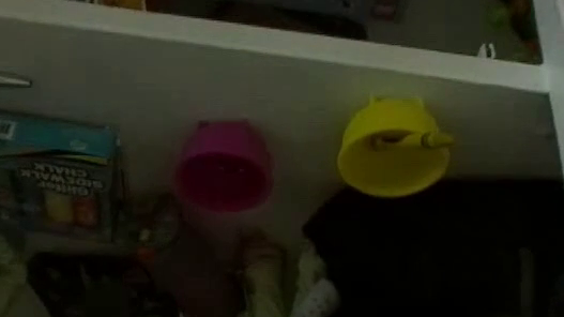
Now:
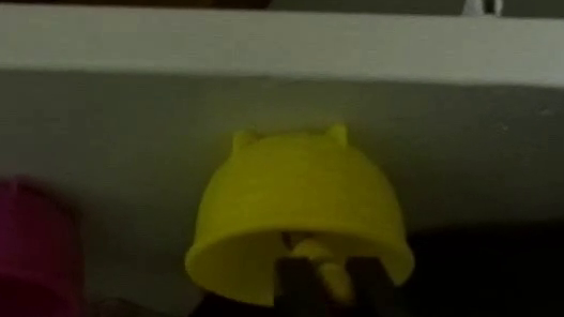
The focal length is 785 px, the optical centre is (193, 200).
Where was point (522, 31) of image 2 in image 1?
[503, 65]
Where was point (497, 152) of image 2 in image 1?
[489, 126]
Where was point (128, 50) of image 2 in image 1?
[325, 53]
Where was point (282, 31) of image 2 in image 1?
[395, 54]
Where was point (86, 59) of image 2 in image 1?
[306, 54]
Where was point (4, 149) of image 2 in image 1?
[245, 101]
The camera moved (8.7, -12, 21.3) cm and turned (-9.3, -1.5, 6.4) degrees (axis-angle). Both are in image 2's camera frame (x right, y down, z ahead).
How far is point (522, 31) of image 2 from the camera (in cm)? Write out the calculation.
Same point in image 1: (503, 65)
Lens distortion: small
With the camera's turn undone = (503, 65) rotated by (9.3, 1.5, -6.4) degrees = (517, -111)
Shift in y = -111 − 31 = -142 px
Pixels from centre = -111 − 200 = -311 px
Depth = (focal length × move down − pixels from centre × move ahead) ÷ shift = (785 × (-12) − (-311) × 21.3) ÷ (-142) = (-9420 − (-6624.3)) ÷ (-142) = -2795.7 ÷ (-142) = 19.7 cm
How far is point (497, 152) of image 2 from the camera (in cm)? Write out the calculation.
Same point in image 1: (489, 126)
Lens distortion: small
With the camera's turn undone = (489, 126) rotated by (9.3, 1.5, -6.4) degrees = (505, -43)
Shift in y = -43 − 152 = -195 px
Pixels from centre = -43 − 200 = -243 px
Depth = (focal length × move down − pixels from centre × move ahead) ÷ shift = (785 × (-12) − (-243) × 21.3) ÷ (-195) = (-9420 − (-5175.9)) ÷ (-195) = -4244.1 ÷ (-195) = 21.8 cm
